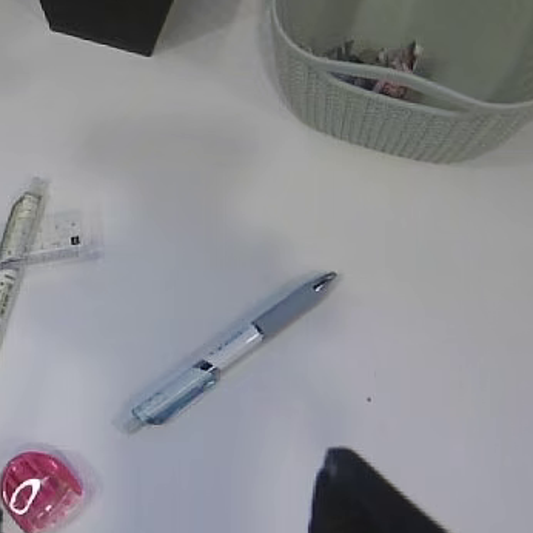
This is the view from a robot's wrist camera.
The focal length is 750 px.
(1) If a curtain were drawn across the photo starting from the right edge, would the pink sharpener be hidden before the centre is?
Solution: no
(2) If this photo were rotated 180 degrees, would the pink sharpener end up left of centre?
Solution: no
